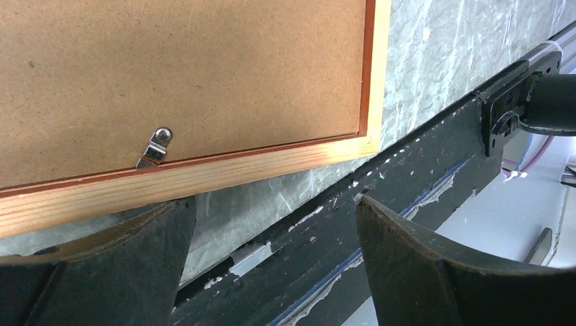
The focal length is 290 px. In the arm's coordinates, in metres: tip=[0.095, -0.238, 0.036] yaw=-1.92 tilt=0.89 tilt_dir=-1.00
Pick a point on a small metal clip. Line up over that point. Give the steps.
Small metal clip: at (151, 159)
Spot straight below the gripper: (248, 186)
Gap right in the picture ≈ -0.053 m
Gap up in the picture ≈ 0.023 m
Picture right, in the arm's axes = (cos(yaw), sin(yaw)) = (cos(-1.92), sin(-1.92)) = (-0.342, -0.940)
Picture up, in the arm's axes = (-sin(yaw), cos(yaw)) = (0.940, -0.342)
Move = gap right × picture right + gap up × picture up = -0.053 × (-0.342, -0.940) + 0.023 × (0.940, -0.342) = (0.040, 0.042) m
Target = tip + move = (0.095, -0.238) + (0.040, 0.042) = (0.135, -0.196) m
Length of the move = √(0.040² + 0.042²) = 0.058 m
Lined up already (within 0.02 m)? 0.058 ≥ 0.02, so no
